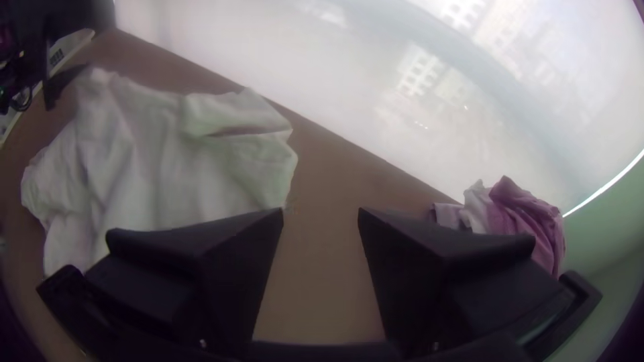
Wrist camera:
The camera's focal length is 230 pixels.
The range from the camera to the t-shirt seen at [148, 160] is 25 cm.
Seen from the camera, point [182, 206] lies at a depth of 24 cm.
Behind point [336, 228], at a greater camera distance, sits point [439, 121], by 12 cm.
